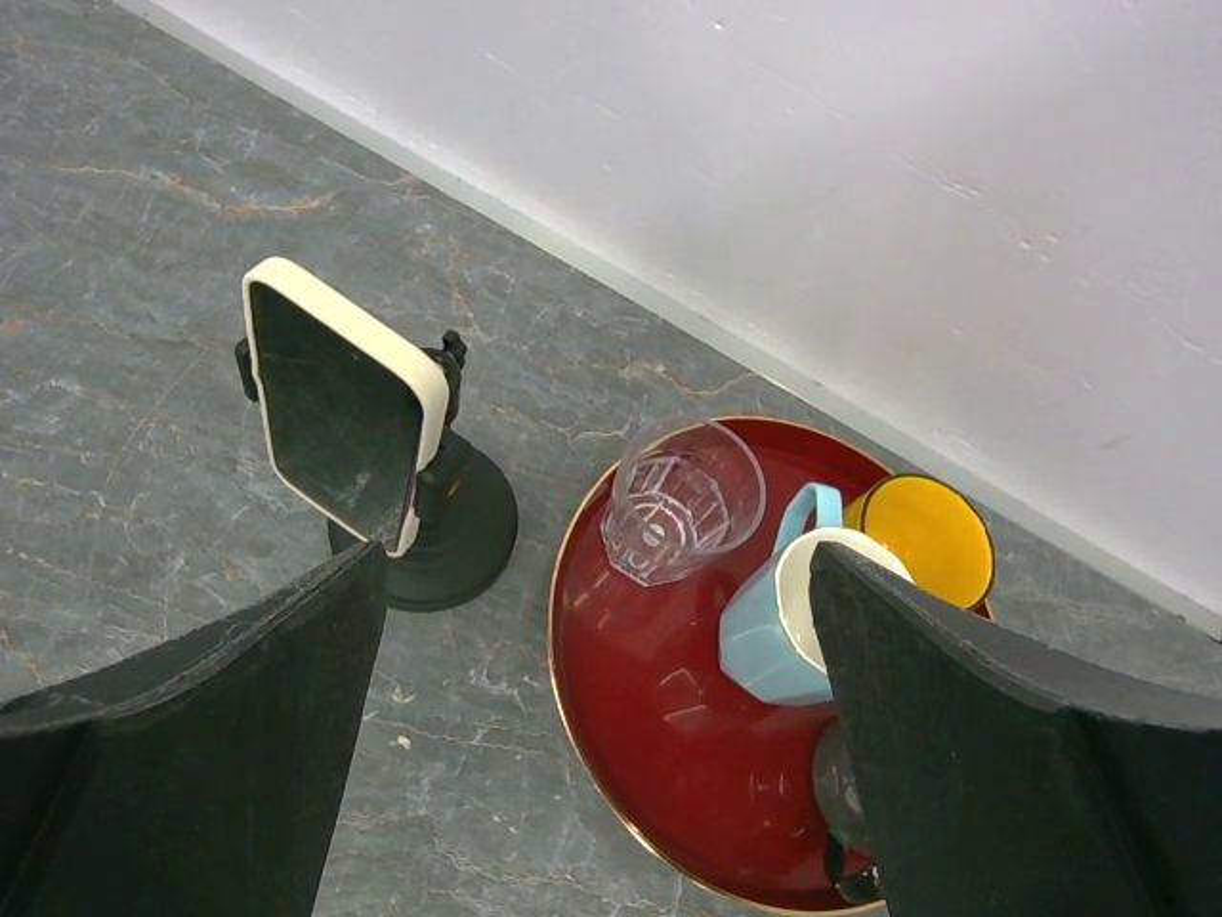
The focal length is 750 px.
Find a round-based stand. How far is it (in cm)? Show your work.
Position in the image: (461, 553)
Edges: (412, 610), (507, 481)
Size in pixels = √((507 - 412)² + (610 - 481)²) = 160 px
Actual size ≈ 9.7 cm
Depth = focal length × actual size / size in pixels = 750 × 9.7 / 160 = 45.5 cm
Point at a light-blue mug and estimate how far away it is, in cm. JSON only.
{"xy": [770, 650], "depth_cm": 37.9}
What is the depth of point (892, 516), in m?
0.469
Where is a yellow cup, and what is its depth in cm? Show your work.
Position in the image: (913, 514)
Edges: (875, 486), (991, 583)
Size in pixels = √((991 - 875)² + (583 - 486)²) = 151 px
Actual size ≈ 8.6 cm
Depth = focal length × actual size / size in pixels = 750 × 8.6 / 151 = 42.7 cm
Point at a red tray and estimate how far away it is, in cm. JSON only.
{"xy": [701, 765], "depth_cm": 43.1}
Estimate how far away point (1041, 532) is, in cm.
57.8
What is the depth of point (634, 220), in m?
0.562
